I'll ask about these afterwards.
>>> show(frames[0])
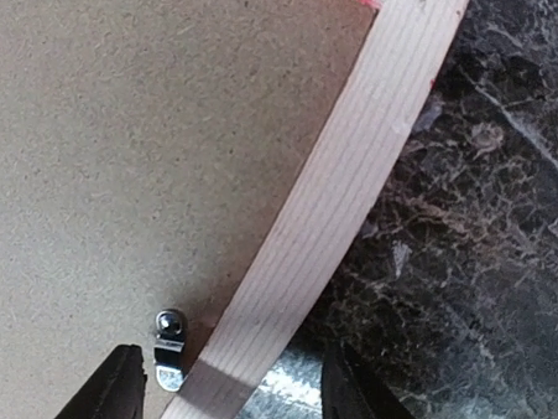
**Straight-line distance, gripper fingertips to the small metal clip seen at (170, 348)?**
1.8 centimetres

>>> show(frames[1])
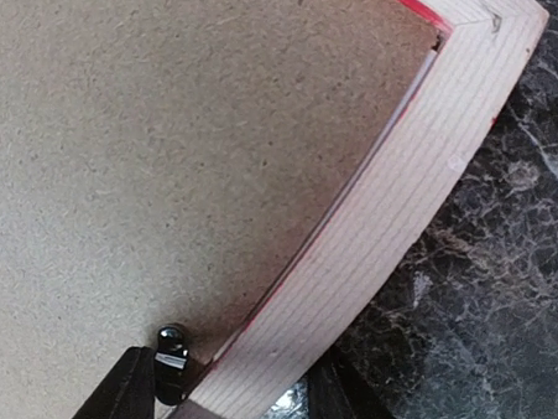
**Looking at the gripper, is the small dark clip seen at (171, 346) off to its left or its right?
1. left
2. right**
1. left

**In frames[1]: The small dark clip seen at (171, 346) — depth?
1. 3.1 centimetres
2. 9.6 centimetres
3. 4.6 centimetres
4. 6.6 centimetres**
2. 9.6 centimetres

